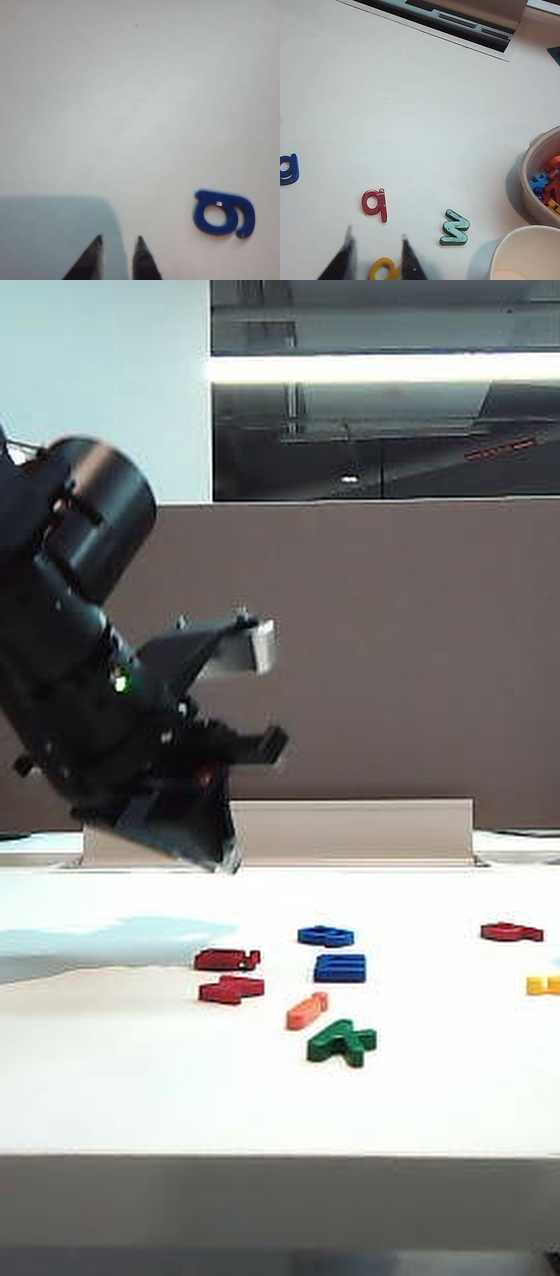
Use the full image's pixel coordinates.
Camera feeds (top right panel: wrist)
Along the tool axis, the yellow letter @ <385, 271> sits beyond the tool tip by 91mm.
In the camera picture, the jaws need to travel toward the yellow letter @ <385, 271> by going down.
